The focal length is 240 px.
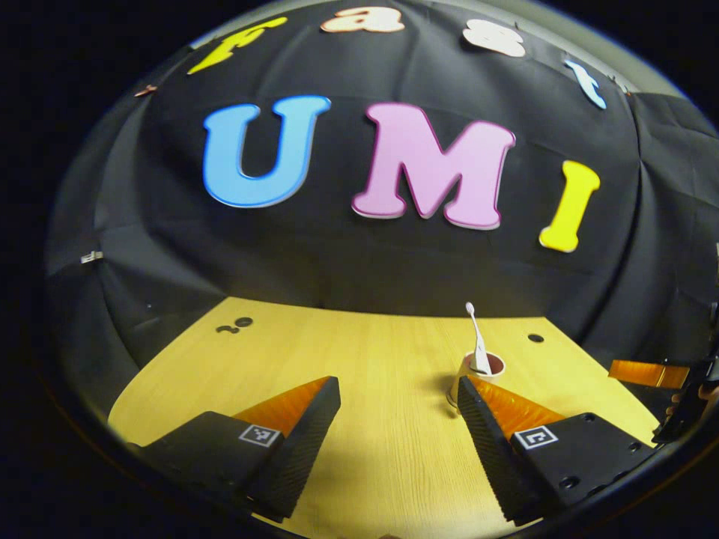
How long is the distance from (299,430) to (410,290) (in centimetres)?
55.6

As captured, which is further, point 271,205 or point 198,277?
point 198,277

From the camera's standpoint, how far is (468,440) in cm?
25.0

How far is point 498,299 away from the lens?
0.61 meters

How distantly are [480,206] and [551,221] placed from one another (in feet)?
0.75

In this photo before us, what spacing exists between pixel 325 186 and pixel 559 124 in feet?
2.12

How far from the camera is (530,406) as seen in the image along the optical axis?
0.08 m

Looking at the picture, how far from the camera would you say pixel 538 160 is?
16.23 inches

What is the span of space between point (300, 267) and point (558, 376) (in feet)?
2.34

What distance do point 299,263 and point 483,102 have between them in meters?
0.64

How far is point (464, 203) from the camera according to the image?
0.49 m

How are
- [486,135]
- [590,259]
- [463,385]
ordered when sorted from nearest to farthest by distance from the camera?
1. [463,385]
2. [486,135]
3. [590,259]

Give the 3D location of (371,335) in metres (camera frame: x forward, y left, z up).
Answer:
(0.573, -0.025, -0.184)

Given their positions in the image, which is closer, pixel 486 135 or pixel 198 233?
pixel 486 135

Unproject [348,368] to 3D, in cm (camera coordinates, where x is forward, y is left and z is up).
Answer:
(44.4, 2.8, -22.4)

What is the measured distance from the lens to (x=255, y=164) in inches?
18.24

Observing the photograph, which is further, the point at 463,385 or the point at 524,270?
the point at 524,270

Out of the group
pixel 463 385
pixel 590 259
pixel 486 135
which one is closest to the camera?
pixel 463 385

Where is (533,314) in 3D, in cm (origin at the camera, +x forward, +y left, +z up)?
(62.4, -56.6, -17.1)

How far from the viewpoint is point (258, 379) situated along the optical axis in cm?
38.0

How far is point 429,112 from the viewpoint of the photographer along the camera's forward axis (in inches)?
15.86

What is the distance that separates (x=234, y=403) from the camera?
0.31 metres

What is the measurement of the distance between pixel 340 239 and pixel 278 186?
0.663 feet
